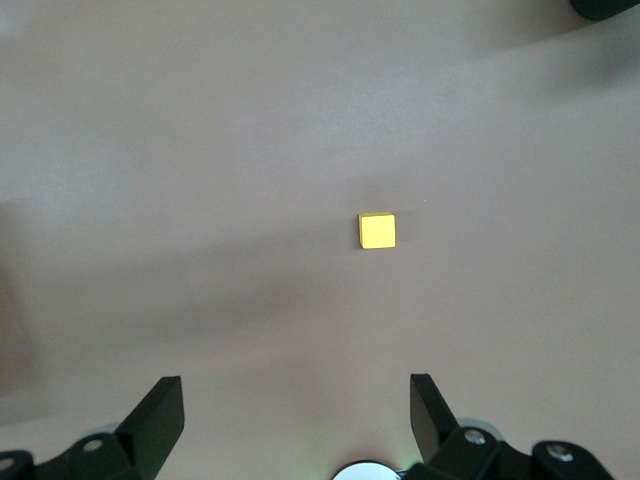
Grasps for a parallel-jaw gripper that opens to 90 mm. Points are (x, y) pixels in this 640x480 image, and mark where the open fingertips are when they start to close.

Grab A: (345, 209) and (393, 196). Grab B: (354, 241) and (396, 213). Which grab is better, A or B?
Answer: B

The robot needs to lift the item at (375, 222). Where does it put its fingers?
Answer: [[353, 230], [397, 226]]

